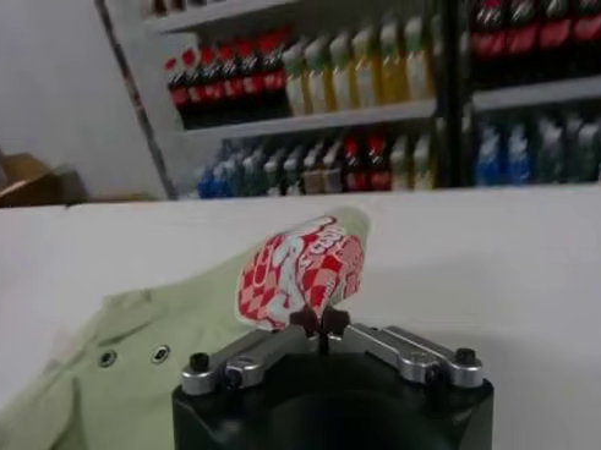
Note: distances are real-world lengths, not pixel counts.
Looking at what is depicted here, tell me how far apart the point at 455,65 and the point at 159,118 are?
97.2cm

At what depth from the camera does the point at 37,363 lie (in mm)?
385

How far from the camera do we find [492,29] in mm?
1016

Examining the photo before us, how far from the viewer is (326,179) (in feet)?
4.439

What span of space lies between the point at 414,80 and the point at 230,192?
0.744m

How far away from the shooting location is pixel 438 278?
14.22 inches

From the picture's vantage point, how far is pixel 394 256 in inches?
15.92

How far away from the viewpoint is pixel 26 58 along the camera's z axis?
2.309m

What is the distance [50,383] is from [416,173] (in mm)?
1112

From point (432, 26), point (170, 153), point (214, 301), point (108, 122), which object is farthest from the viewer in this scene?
point (108, 122)

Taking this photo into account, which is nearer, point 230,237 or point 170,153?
point 230,237

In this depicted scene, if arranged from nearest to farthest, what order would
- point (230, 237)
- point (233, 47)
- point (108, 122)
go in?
point (230, 237) < point (233, 47) < point (108, 122)

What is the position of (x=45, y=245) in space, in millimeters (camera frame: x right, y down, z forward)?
(-390, 31, 626)

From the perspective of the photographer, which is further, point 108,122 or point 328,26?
point 108,122

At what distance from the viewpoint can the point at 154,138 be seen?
1415mm

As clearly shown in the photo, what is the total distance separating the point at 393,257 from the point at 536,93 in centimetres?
88.6

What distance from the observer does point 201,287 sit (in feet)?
1.410

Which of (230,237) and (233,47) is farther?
(233,47)

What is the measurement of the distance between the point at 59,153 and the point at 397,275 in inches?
110.46

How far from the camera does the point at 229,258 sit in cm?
46.9

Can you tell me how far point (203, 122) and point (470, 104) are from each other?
0.866m

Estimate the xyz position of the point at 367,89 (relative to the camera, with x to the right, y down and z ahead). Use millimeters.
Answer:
(197, -395, 1186)

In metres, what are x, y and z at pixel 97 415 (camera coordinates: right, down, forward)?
(-0.157, 0.147, 0.313)
